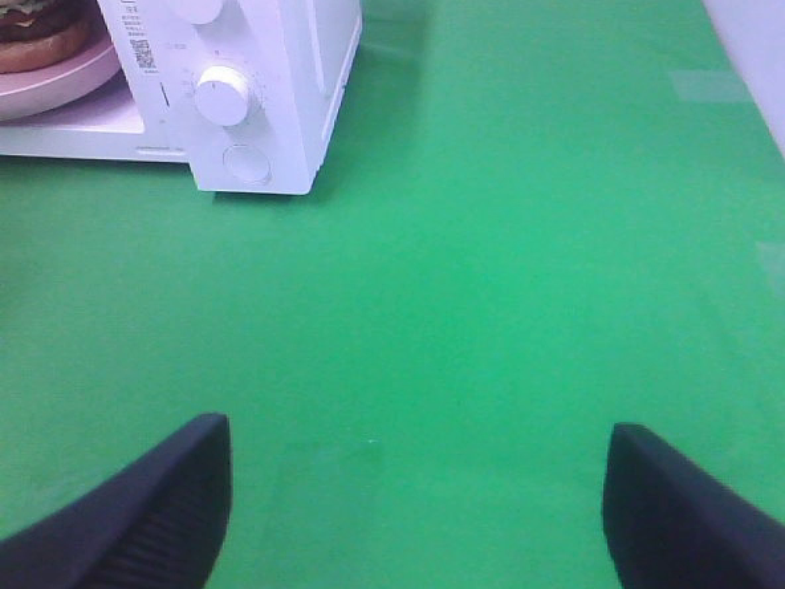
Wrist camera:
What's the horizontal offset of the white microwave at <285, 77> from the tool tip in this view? Left: 8.5 centimetres.
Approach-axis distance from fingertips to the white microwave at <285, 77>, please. 36.7 centimetres.
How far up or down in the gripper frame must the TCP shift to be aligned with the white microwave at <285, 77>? Up: 4.7 centimetres.
